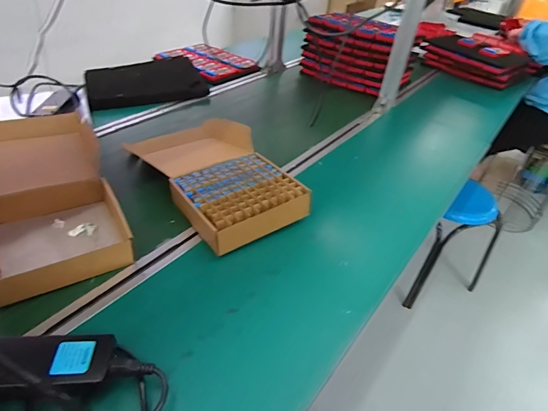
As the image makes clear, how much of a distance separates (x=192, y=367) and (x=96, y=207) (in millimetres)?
365

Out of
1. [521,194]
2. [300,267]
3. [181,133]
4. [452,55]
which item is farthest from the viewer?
[521,194]

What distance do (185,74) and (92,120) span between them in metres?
0.361

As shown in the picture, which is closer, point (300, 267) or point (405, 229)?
point (300, 267)

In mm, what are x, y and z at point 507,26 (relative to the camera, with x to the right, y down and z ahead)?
(1179, -903, 1819)

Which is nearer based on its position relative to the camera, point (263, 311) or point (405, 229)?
point (263, 311)

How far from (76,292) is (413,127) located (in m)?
1.058

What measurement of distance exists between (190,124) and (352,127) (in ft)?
1.504

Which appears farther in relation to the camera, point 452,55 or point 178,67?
point 452,55

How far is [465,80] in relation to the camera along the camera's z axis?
4.770 feet

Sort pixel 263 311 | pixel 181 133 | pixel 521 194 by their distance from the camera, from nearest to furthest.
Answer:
pixel 263 311
pixel 181 133
pixel 521 194

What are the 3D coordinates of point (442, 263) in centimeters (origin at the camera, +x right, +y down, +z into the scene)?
(73.5, 25.4, 155.7)

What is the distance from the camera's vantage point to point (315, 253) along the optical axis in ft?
2.054

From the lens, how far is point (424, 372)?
1269mm

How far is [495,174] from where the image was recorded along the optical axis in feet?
6.500

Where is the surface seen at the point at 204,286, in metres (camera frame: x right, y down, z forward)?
(-0.110, 0.129, 0.557)

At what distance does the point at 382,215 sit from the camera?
0.708 meters

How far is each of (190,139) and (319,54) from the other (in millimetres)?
702

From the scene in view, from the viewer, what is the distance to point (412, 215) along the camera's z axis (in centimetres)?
70.1

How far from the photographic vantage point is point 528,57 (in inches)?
57.64

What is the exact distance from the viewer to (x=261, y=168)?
71.4 cm

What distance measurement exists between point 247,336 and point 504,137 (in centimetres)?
181.0

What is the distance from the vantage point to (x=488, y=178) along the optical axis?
200.3 cm
